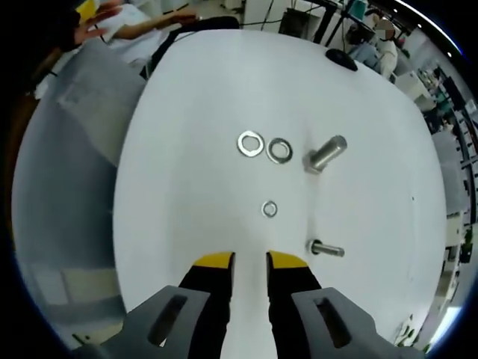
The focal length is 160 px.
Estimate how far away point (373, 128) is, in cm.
23.9
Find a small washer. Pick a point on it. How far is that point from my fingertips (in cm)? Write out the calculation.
Where the fingertips would meet: pixel (248, 255), depth ~ 12.5 cm
Small washer: pixel (248, 134), depth ~ 20.1 cm
Forward = object depth - fingertip depth = 20.1 - 12.5 = 7.6 cm
Right of the fingertips ~ 0.2 cm
Down from the fingertips ~ -12.5 cm
Straight-line distance = sqrt(forward**2 + right**2 + down**2) = sqrt(7.6**2 + 0.2**2 + (-12.5)**2) = 14.6 cm
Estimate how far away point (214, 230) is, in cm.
17.0
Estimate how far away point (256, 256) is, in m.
0.166
